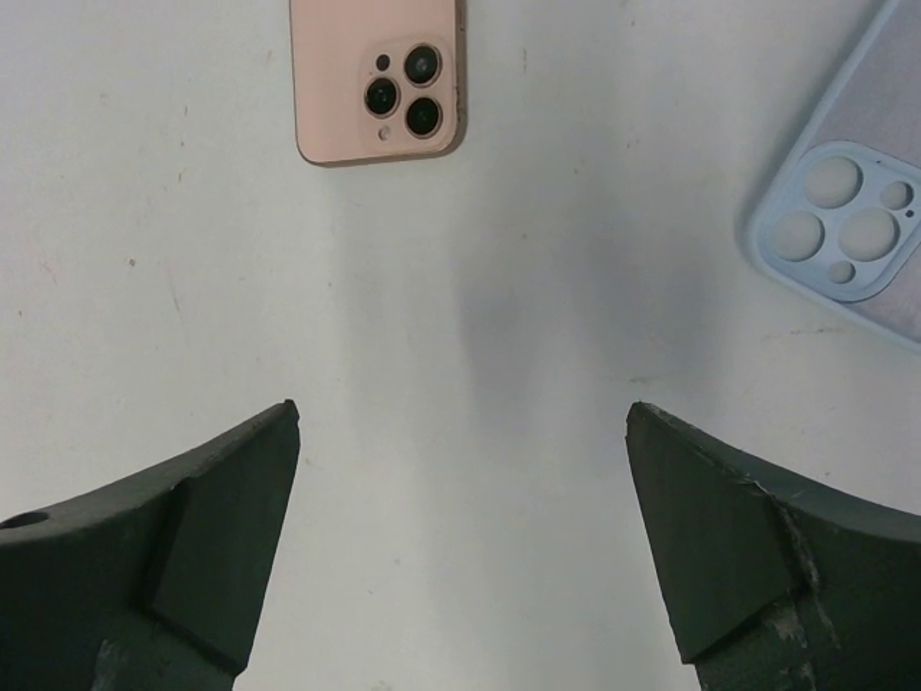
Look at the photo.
Operator check: the phone at column 379, row 64 left or right of TCP? -> left
How far forward must the end effector still travel before its fingertips come level with the phone at column 379, row 64 (m)? -> 0.143
